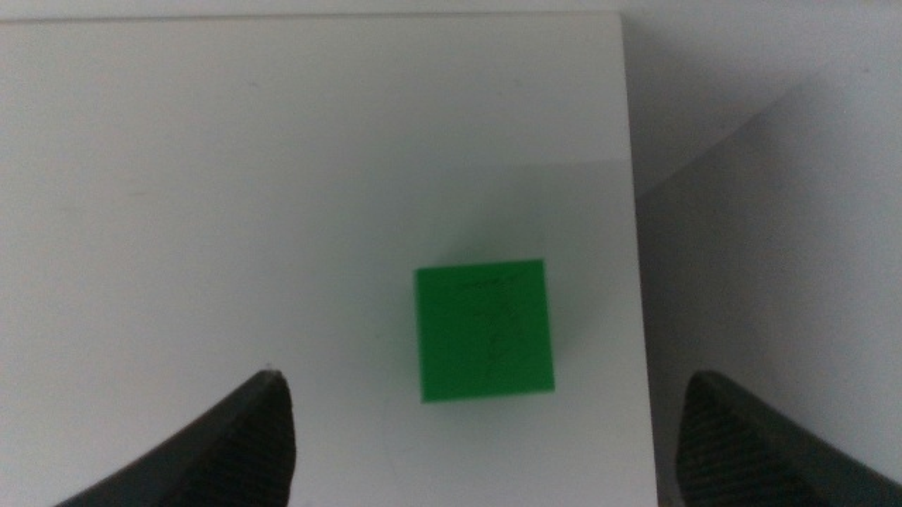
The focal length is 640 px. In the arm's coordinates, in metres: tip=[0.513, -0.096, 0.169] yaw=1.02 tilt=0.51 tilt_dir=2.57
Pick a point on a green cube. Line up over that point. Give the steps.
Green cube: pixel (482, 331)
Going straight down, the gripper lands at: (466, 388)
Error right in the image ≈ 0.006 m
Error up in the image ≈ 0.020 m
Image right, in the arm's axes = (cos(yaw), sin(yaw)) = (cos(1.02), sin(1.02)) = (0.523, 0.852)
Image up, in the arm's axes = (-sin(yaw), cos(yaw)) = (-0.852, 0.523)
Move = error right * image right + error up * image up = 0.006 * (0.523, 0.852) + 0.020 * (-0.852, 0.523) = (-0.014, 0.016) m
Goal = tip + move = (0.513, -0.096) + (-0.014, 0.016) = (0.499, -0.080) m
Length of the move = sqrt((-0.014)^2 + 0.016^2) = 0.021 m
Lined up already (within 0.02 m)? 0.021 >= 0.02, so no
